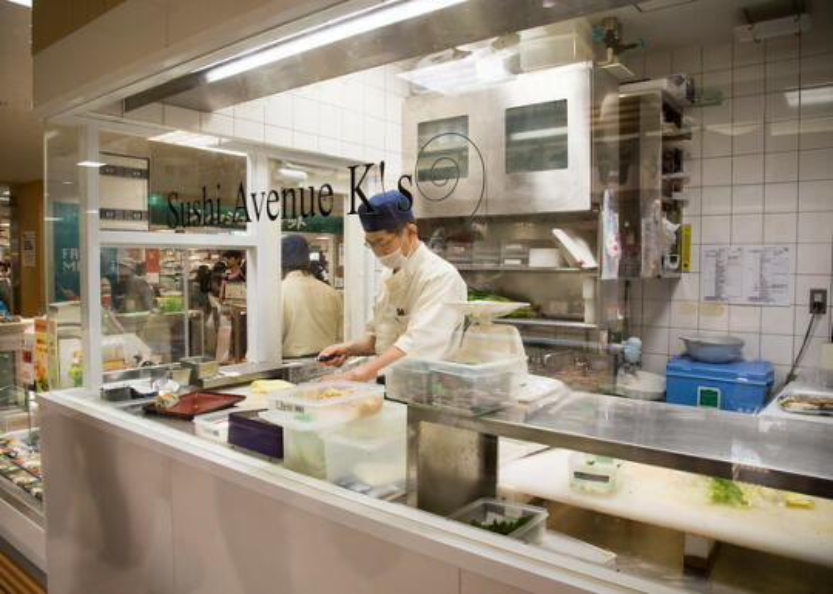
**Question:** Check whether the width of the man making sushi at <401, 295> is under 0.2 meters.
**Answer:** No

**Question:** The man making sushi at <401, 295> — depth? Measure in metres.
**Answer:** 3.64 meters

